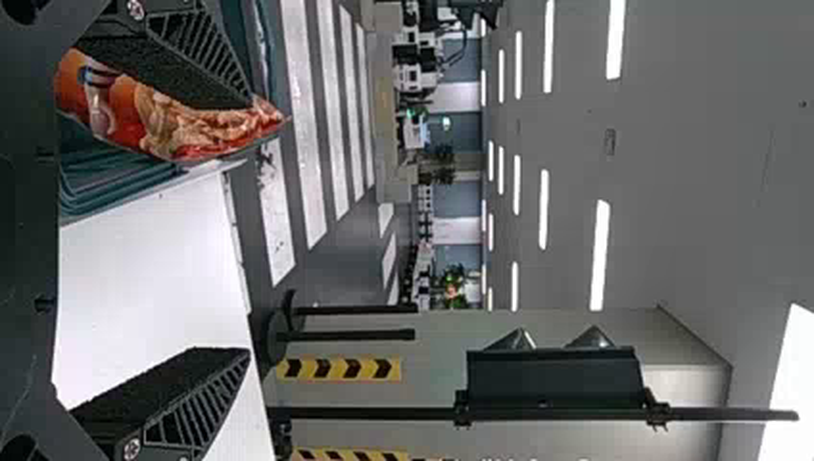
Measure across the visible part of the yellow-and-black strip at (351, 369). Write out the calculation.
Physical span ≈ 77.1 cm
Edges: (277, 369), (400, 369)
Apparent span = 400 - 277 = 123 px
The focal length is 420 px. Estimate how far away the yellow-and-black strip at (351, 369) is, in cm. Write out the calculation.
Depth = focal length * physical span / apparent span = 420 * 77.1 / 123 = 263.3 cm
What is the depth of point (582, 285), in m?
4.822
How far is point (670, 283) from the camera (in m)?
2.963
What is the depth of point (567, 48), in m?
5.180
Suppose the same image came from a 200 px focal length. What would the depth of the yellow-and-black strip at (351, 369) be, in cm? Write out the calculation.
Depth = focal length * physical span / apparent span = 200 * 77.1 / 123 = 125.4 cm
